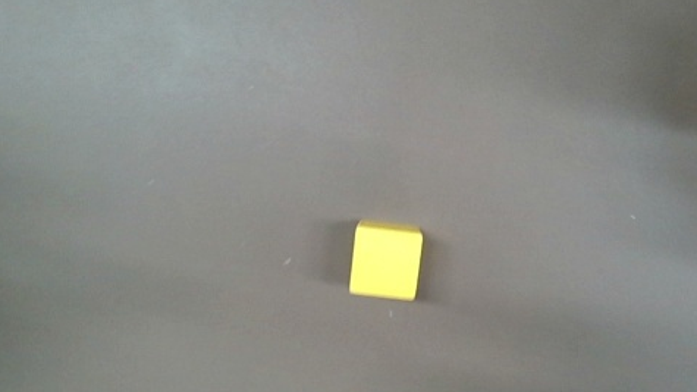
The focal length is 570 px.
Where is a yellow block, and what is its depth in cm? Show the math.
Location: (388, 250)
Edge pixels: (382, 297), (390, 224)
Span in the image = sqrt((390 - 382)**2 + (297 - 224)**2) = 73 px
Actual span ~ 5.5 cm
Distance from the camera = focal length * actual span / span in the image = 570 * 5.5 / 73 = 42.9 cm
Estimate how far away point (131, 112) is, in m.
0.463
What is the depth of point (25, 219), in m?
0.476
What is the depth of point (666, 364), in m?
0.466
